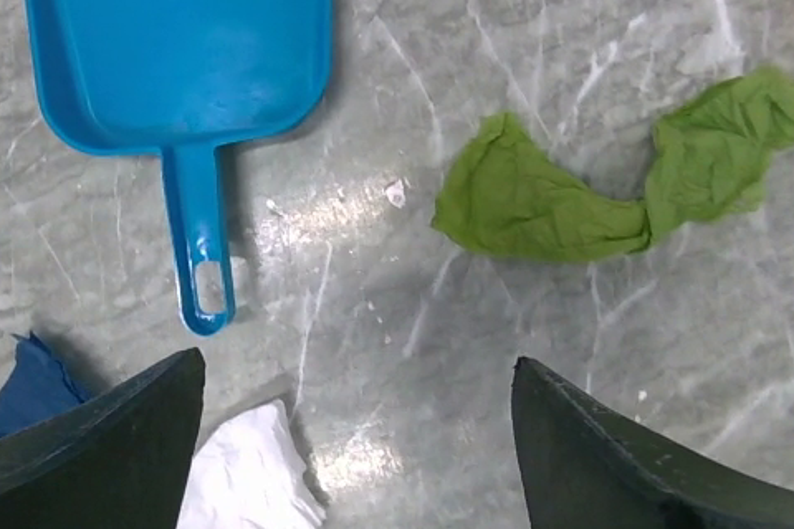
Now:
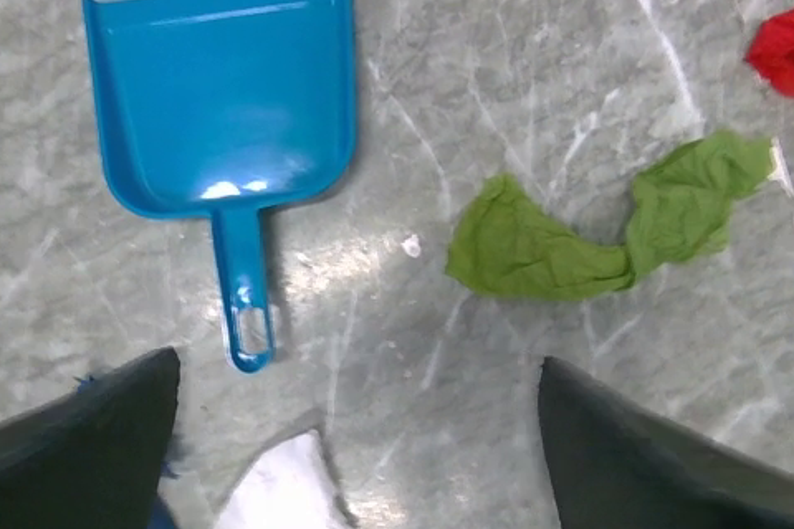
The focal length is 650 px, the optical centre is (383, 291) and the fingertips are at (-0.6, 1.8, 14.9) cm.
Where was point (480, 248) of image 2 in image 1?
[474, 199]
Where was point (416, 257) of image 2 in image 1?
[400, 207]
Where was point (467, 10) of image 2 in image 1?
out of view
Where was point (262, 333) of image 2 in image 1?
[222, 290]
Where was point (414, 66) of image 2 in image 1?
out of view
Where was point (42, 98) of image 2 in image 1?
out of view
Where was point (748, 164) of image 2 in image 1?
[793, 108]
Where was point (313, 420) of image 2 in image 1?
[281, 388]
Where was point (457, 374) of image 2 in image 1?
[443, 341]
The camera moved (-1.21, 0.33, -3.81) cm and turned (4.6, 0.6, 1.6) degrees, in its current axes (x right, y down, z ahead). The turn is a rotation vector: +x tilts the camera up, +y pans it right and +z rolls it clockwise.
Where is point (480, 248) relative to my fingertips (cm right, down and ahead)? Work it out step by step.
In image 1: (474, 199)
Lens distortion: small
With the camera's turn undone = (474, 199) rotated by (-4.6, -0.6, -1.6) degrees = (464, 249)
Disparity in x = 464 - 480 = -16 px
Pixels from centre = 464 - 383 = 81 px
Depth = (focal length · move right - pixels from centre · move ahead) / disparity = (650 · (-1.21) - 81 · (-3.81)) / (-16) = (-786.5 - (-308.61)) / (-16) = -477.89 / (-16) = 29.9 cm
Right of the camera = (x - centre x) · depth / focal length = (480 - 383) · 29.9 / 650 = 4.5 cm
Down from the camera = (y - centre y) · depth / focal length = (248 - 291) · 29.9 / 650 = -2.0 cm
Offset = (right, down, depth) - fingertips = (4.5, -2.0, 29.9) - (-0.6, 1.8, 14.9) = (5.1, -3.8, 15.0) cm
Between the fingers? no
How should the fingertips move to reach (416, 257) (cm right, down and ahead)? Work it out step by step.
In image 1: (400, 207)
Lens distortion: small
With the camera's turn undone = (400, 207) rotated by (-4.6, -0.6, -1.6) degrees = (391, 259)
Disparity in x = 391 - 416 = -25 px
Pixels from centre = 391 - 383 = 8 px
Depth = (focal length · move right - pixels from centre · move ahead) / disparity = (650 · (-1.21) - 8 · (-3.81)) / (-25) = (-786.5 - (-30.48)) / (-25) = -756.02 / (-25) = 30.2 cm
Right of the camera = (x - centre x) · depth / focal length = (416 - 383) · 30.2 / 650 = 1.5 cm
Down from the camera = (y - centre y) · depth / focal length = (257 - 291) · 30.2 / 650 = -1.6 cm
Offset = (right, down, depth) - fingertips = (1.5, -1.6, 30.2) - (-0.6, 1.8, 14.9) = (2.1, -3.4, 15.3) cm
Between the fingers? no
